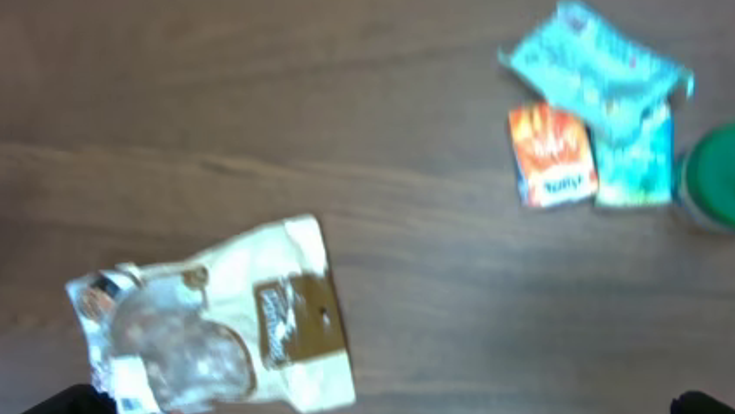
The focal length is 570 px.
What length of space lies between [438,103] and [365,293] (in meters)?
0.17

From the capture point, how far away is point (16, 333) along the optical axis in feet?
1.83

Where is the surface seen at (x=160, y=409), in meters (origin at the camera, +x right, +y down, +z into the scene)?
(-0.173, 0.171, 0.482)

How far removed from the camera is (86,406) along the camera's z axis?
0.09m

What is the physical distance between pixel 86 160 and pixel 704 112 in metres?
0.54

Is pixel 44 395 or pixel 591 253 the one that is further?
pixel 44 395

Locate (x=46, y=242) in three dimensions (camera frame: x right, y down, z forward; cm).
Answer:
(-30.6, 3.4, 55.5)

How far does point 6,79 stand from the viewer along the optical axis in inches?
22.90

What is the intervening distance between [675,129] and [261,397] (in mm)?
388

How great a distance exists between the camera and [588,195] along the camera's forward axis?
15.50 inches

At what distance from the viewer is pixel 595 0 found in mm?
426

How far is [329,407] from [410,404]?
0.07 metres

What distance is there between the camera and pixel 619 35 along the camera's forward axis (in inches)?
15.17

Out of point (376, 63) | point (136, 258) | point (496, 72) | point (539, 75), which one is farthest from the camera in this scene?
point (136, 258)

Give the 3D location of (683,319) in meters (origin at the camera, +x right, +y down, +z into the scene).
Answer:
(0.230, 0.082, 0.393)

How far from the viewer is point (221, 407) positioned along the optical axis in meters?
0.49

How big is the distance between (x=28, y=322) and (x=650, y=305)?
1.819 ft

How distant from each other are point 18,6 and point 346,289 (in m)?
0.44

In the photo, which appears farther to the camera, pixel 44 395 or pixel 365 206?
pixel 44 395

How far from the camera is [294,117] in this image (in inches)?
19.32

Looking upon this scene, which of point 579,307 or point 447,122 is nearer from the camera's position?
point 579,307

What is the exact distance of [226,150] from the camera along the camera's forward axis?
0.51 metres

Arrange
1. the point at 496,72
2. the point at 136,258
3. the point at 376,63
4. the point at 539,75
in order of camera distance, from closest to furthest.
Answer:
the point at 539,75 < the point at 496,72 < the point at 376,63 < the point at 136,258
